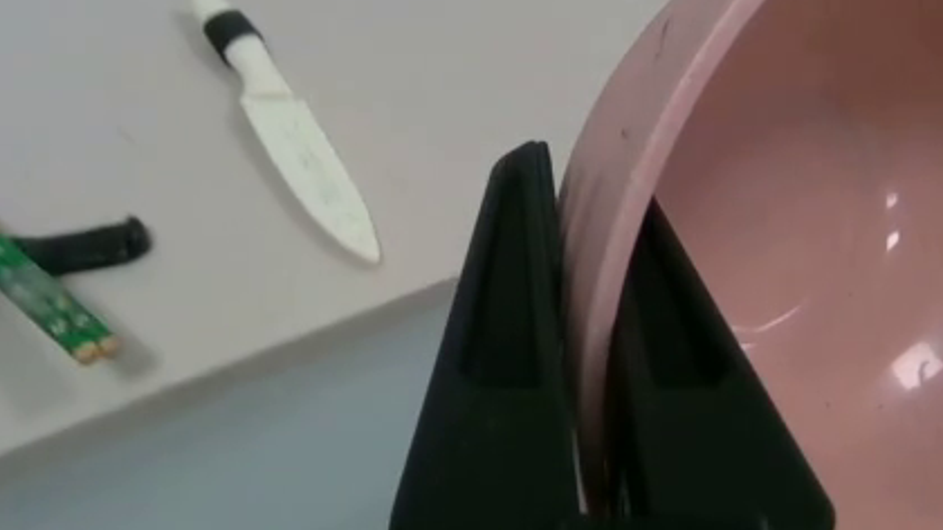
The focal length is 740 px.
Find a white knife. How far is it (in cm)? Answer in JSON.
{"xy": [279, 115], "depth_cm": 35.2}
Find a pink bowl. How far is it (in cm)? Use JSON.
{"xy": [912, 113], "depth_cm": 14.9}
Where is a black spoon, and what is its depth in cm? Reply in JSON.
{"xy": [104, 248], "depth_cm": 28.8}
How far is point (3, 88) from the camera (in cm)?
35.8
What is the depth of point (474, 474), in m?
0.071
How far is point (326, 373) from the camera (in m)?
0.340
